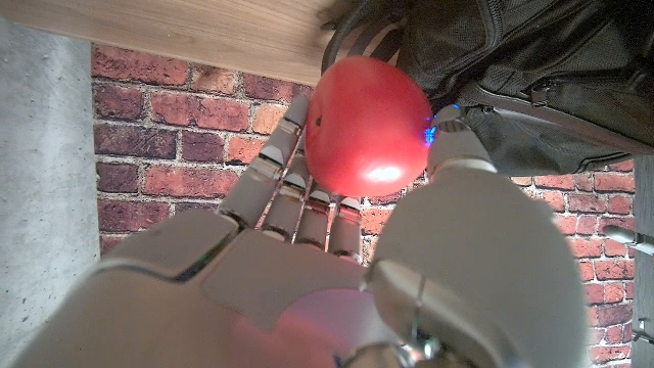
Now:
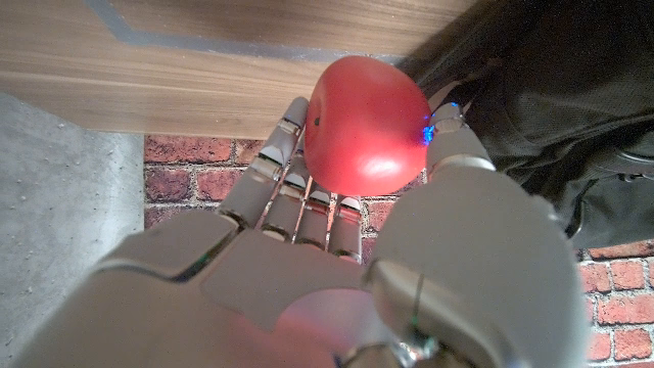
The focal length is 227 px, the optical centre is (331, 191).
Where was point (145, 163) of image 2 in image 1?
[93, 77]
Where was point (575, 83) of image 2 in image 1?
[443, 16]
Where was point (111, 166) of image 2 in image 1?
[48, 73]
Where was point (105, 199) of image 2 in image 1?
[43, 109]
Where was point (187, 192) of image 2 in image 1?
[141, 113]
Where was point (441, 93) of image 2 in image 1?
[381, 35]
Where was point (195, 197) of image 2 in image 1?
[149, 119]
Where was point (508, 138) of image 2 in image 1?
[412, 68]
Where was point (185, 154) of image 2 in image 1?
[138, 73]
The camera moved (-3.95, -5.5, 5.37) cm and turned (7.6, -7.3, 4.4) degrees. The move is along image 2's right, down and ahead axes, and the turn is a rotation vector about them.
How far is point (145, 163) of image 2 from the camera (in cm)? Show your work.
In image 1: (93, 77)
Lens distortion: small, but non-square pixels can throw off triangulation
Estimated depth ≈ 44.7 cm
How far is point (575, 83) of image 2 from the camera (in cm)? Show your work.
In image 1: (443, 16)
Lens distortion: small, but non-square pixels can throw off triangulation
Estimated depth ≈ 13.4 cm
